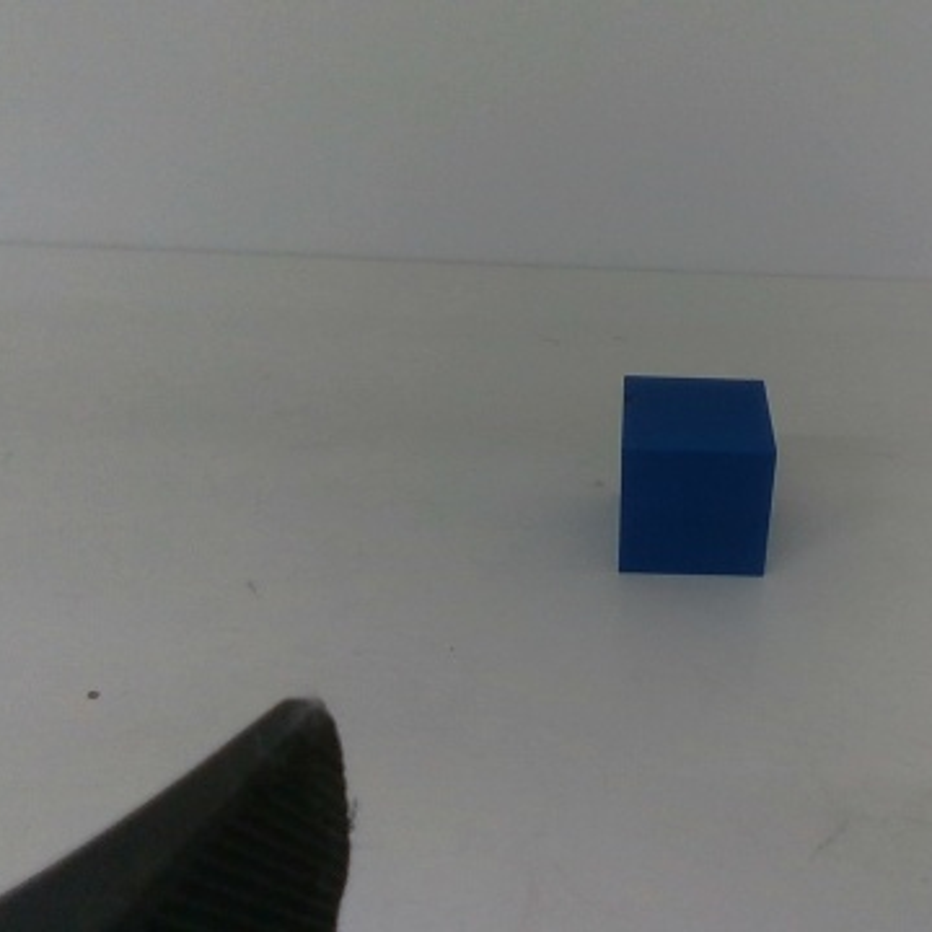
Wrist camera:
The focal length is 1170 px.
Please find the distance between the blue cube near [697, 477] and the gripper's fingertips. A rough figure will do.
~10 inches
